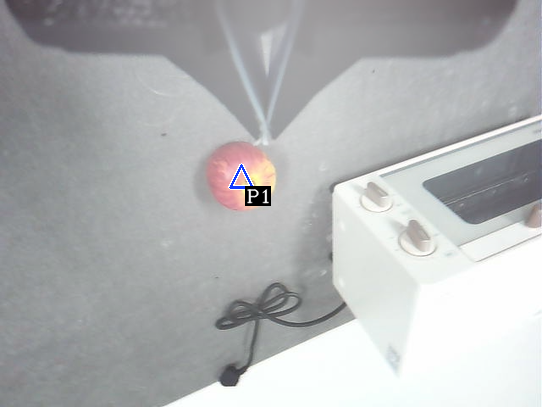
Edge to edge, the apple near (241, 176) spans 8 centimetres.
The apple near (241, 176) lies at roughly 39 centimetres from the camera.
